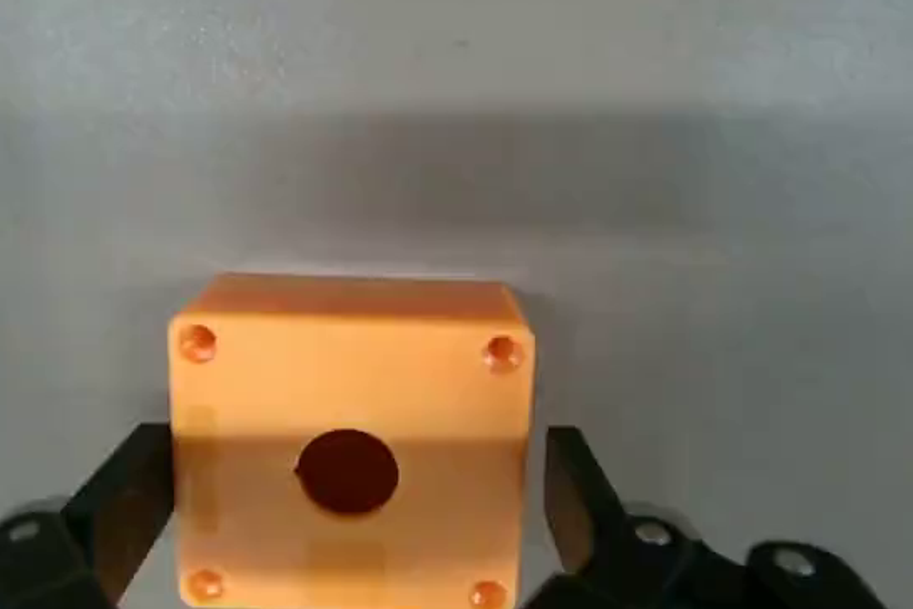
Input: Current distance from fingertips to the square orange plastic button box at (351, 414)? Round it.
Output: ~2 centimetres
